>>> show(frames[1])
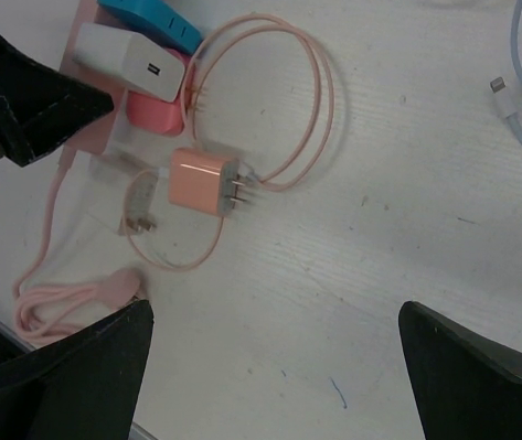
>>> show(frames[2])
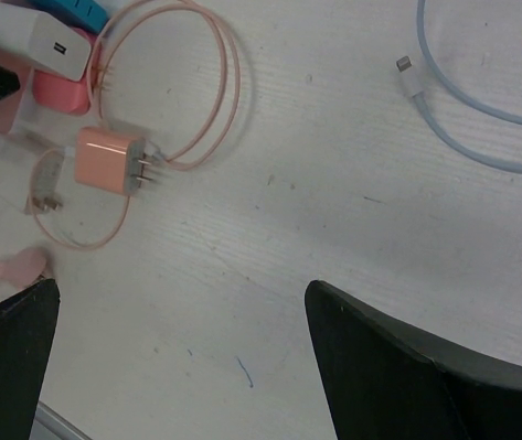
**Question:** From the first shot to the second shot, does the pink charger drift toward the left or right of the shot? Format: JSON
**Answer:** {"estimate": "left"}

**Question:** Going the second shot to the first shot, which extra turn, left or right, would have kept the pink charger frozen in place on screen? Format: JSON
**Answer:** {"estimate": "right"}

